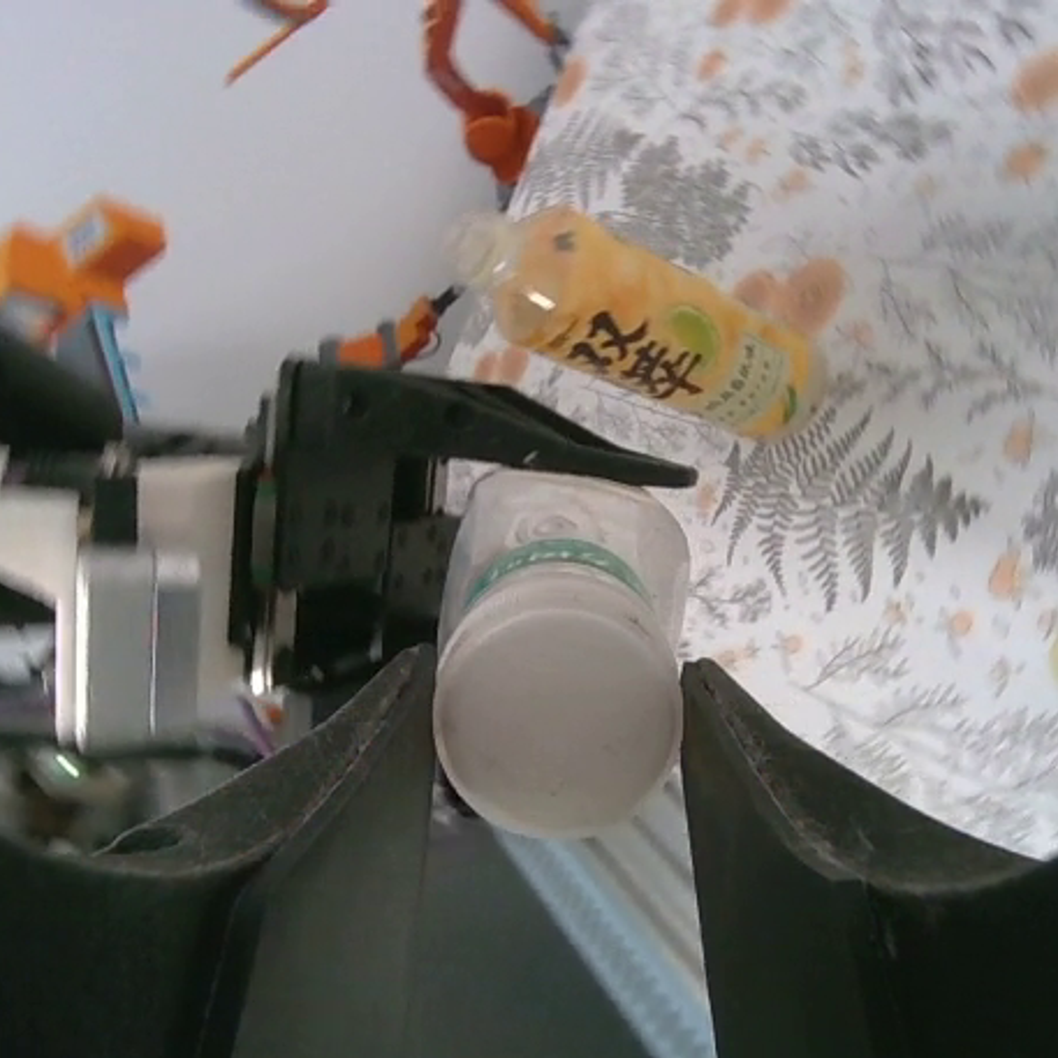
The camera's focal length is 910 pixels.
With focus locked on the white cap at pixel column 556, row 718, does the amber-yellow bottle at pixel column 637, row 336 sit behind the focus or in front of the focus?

Behind the focus

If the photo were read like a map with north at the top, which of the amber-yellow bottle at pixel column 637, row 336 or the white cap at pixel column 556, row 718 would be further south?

The white cap

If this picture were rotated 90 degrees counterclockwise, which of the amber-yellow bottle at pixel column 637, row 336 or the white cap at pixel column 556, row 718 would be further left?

The amber-yellow bottle

